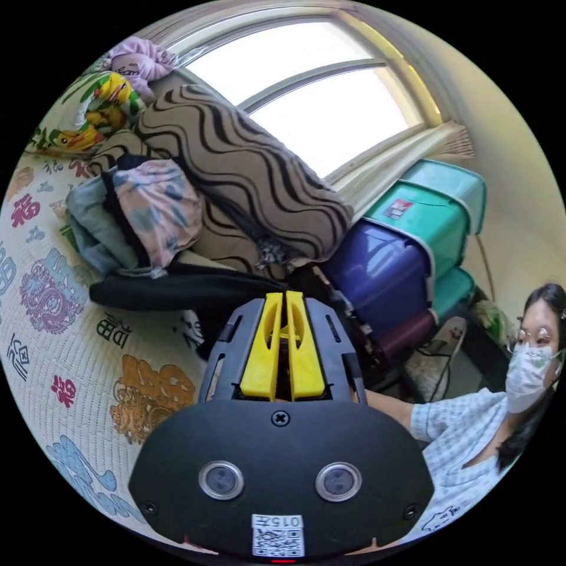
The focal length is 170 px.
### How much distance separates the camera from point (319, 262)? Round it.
roughly 31 inches

